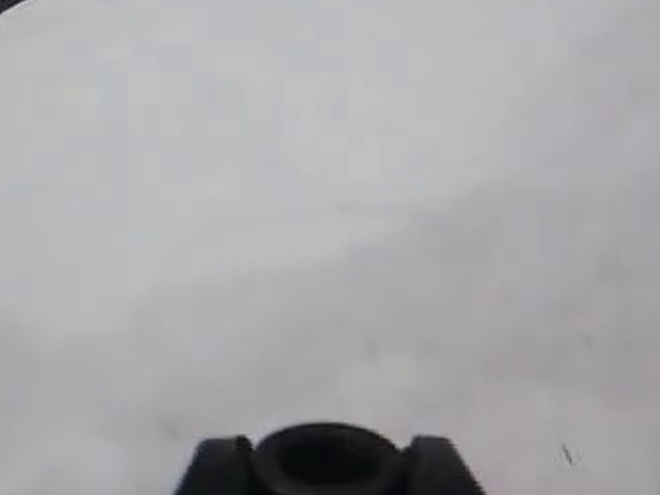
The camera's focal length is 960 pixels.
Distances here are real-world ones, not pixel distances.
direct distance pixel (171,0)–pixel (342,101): 17.6 cm
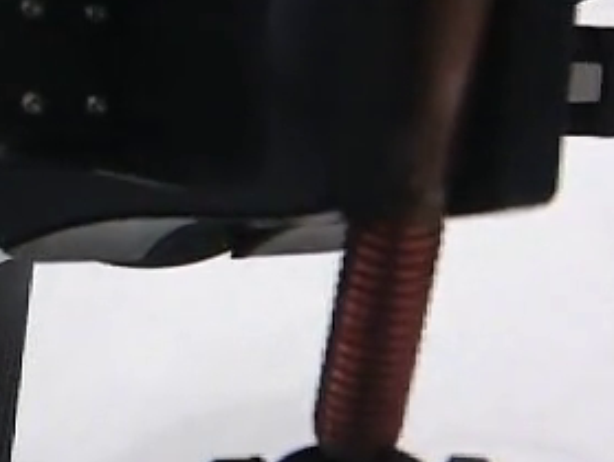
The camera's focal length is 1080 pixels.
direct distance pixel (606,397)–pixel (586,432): 1.7 cm
